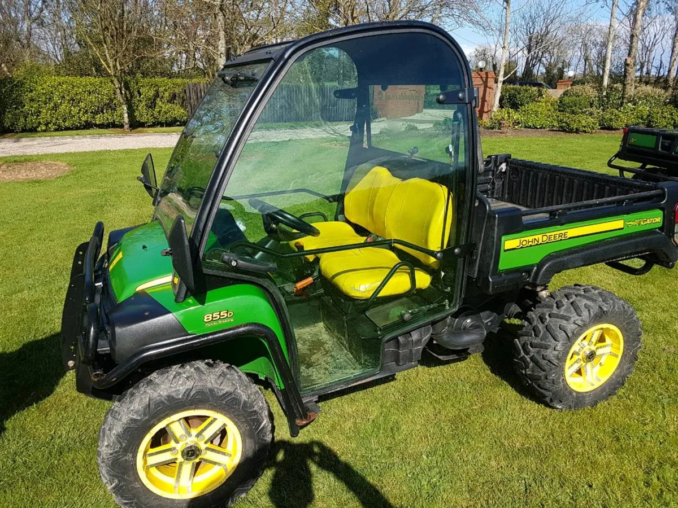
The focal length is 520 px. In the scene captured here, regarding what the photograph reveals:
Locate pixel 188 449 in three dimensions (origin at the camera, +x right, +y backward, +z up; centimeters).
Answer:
(-70, -243, -91)

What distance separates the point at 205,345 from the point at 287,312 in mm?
402

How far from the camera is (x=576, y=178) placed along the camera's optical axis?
12.5ft

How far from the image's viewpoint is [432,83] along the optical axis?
8.73 feet

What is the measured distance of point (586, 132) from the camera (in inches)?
653

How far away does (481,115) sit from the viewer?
62.0 feet

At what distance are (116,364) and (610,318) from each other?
2783mm

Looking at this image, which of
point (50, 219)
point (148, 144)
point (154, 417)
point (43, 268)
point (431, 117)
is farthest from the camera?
point (148, 144)

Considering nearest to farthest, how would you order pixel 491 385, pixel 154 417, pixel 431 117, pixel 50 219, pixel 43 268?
pixel 154 417 < pixel 431 117 < pixel 491 385 < pixel 43 268 < pixel 50 219

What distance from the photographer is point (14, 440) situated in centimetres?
310

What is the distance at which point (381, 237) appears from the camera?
3.41m

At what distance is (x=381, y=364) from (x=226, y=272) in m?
1.09

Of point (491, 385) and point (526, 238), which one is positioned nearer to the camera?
point (526, 238)

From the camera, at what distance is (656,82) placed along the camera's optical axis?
25203 mm

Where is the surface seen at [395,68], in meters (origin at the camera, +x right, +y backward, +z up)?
(0.29, -2.66, 0.95)

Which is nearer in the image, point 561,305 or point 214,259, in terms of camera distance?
point 214,259

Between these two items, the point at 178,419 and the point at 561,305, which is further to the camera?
the point at 561,305

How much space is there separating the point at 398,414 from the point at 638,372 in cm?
179

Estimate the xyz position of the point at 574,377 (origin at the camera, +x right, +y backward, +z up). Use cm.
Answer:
(148, -329, -78)

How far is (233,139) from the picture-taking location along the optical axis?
224 cm

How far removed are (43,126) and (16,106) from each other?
101 centimetres

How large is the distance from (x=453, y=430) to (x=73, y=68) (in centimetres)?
2396

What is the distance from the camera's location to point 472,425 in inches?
126
